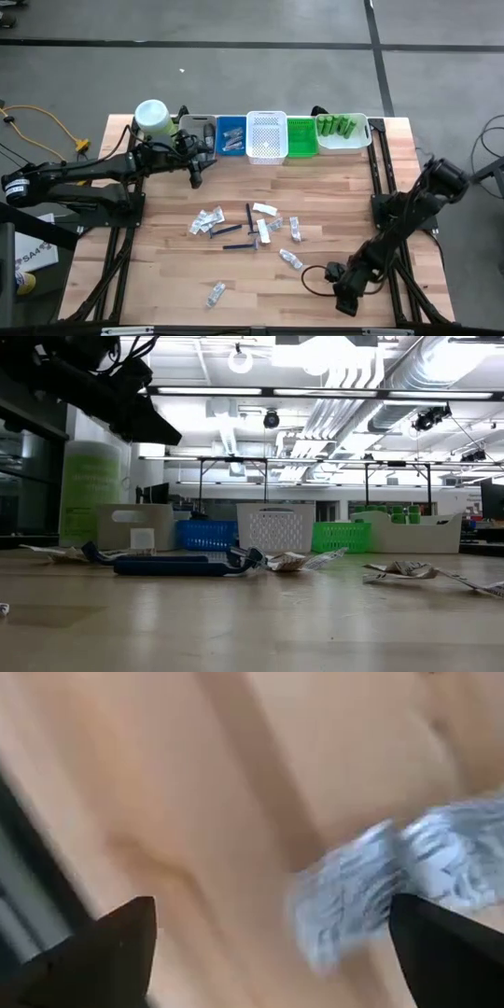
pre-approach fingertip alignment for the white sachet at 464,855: 3.9cm to the right, 1.7cm up.
